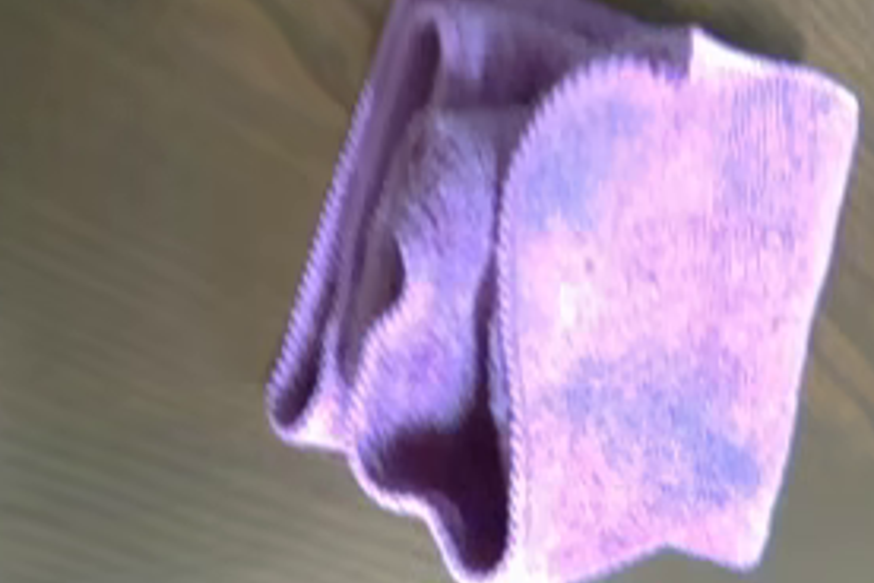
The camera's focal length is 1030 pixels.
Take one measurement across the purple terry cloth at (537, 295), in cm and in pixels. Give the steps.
Real span ≈ 12.4 cm
Opposite edges: (318, 228), (799, 377)
Span in the image = √((799 - 318)² + (377 - 228)²) = 504 px
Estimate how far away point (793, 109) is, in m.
0.25
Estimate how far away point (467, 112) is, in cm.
20.3
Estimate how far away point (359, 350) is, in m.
0.20
